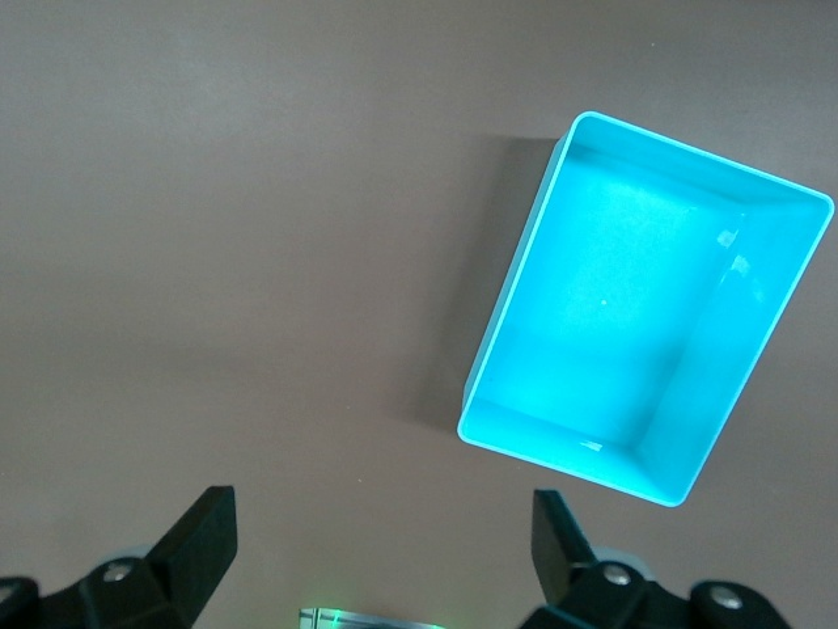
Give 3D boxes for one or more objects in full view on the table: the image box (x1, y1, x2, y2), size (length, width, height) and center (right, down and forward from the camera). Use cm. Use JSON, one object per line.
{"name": "blue plastic bin", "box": [458, 113, 834, 506], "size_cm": [32.5, 24.3, 10.7], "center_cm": [19.6, -0.2, 51.1]}

